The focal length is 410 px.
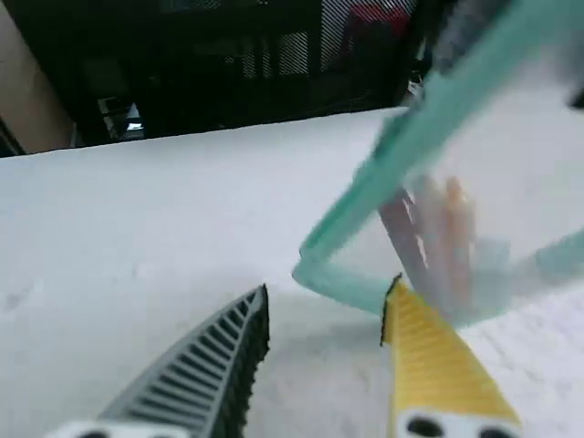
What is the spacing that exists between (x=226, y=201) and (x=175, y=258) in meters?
0.08

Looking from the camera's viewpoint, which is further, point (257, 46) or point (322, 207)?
point (257, 46)

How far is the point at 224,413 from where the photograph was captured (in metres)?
0.09

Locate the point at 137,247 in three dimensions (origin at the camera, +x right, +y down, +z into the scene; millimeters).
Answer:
(-128, 23, 340)

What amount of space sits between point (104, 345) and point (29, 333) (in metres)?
0.05

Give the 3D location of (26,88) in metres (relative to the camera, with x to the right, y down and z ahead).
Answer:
(-0.641, -0.317, 0.994)

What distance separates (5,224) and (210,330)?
0.34m

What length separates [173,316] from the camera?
289 mm

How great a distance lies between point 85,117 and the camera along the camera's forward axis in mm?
1240

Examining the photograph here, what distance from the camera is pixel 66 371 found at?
0.842ft

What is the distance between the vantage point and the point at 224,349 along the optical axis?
101mm

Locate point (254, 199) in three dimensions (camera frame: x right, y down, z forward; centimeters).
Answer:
(-3.6, -1.9, 38.8)

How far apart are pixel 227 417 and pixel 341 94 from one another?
0.59 metres

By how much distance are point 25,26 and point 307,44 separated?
89.3 cm

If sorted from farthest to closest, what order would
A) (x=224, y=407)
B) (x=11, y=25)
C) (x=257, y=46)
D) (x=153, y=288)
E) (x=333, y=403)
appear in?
(x=11, y=25) > (x=257, y=46) > (x=153, y=288) > (x=333, y=403) > (x=224, y=407)

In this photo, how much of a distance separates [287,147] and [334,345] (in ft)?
0.82

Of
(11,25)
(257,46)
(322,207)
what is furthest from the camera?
(11,25)

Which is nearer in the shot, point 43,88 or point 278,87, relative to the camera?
point 278,87

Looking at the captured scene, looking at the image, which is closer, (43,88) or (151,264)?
(151,264)

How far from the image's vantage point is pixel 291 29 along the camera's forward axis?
531 millimetres

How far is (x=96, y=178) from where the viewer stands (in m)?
0.41

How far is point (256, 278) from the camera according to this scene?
0.31m

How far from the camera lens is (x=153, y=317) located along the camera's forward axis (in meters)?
0.29
